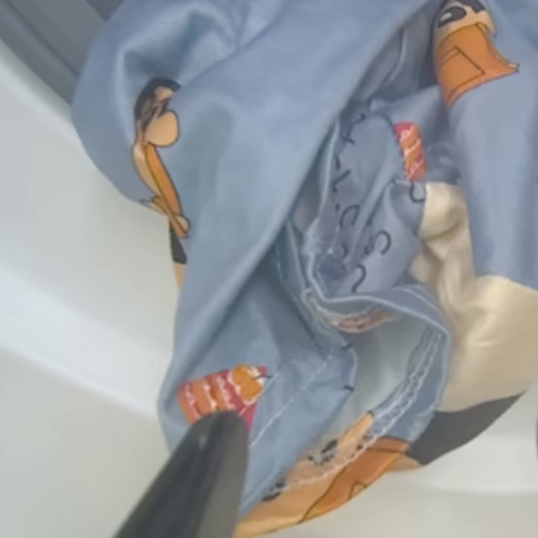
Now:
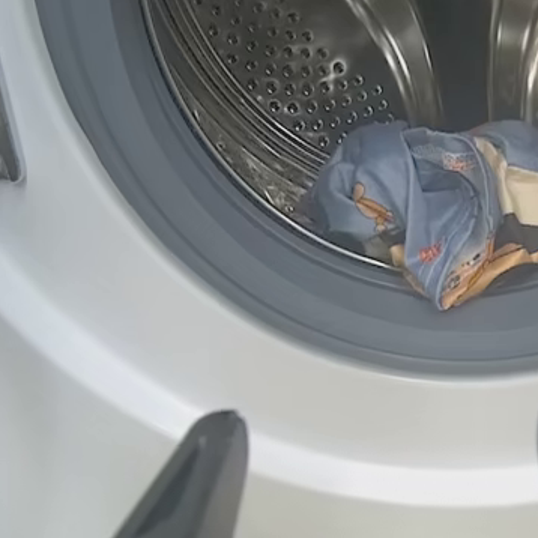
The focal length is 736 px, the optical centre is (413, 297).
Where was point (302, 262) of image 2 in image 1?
hidden
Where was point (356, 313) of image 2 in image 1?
hidden
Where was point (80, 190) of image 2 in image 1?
out of view
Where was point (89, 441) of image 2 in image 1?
out of view
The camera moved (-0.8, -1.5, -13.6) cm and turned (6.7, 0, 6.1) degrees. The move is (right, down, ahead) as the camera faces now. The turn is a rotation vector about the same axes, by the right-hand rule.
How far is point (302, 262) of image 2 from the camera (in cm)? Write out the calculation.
In image 1: hidden, so can't triangulate
Estimated depth ≈ 35.9 cm
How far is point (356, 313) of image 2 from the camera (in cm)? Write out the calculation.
In image 1: hidden, so can't triangulate
Estimated depth ≈ 34.4 cm
